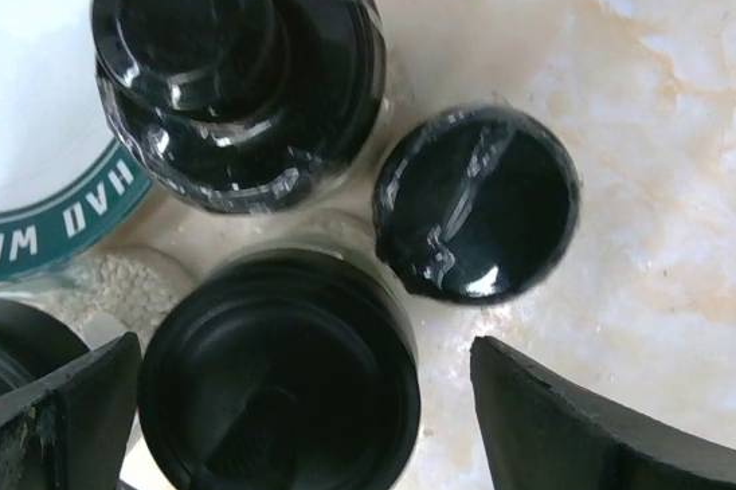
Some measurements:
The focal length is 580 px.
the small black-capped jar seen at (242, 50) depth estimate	7.7 cm
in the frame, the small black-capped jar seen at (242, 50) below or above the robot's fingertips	Above
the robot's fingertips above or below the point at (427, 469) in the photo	Above
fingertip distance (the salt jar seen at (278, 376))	2.6 cm
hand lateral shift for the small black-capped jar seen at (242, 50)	Left by 0.6 cm
